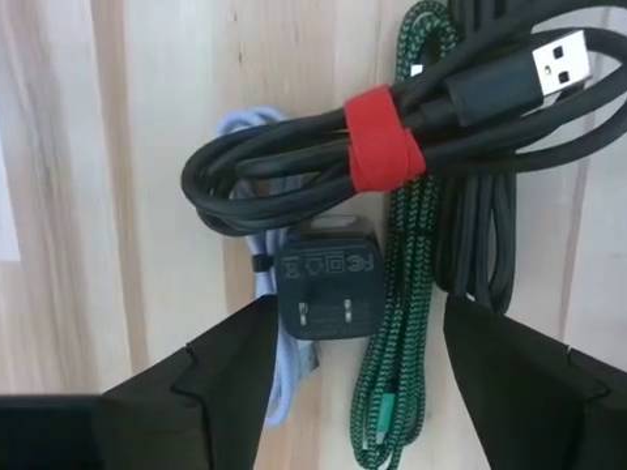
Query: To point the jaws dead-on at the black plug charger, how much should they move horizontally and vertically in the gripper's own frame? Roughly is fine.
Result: 1cm left; 0cm up
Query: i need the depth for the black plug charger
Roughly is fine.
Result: 12cm
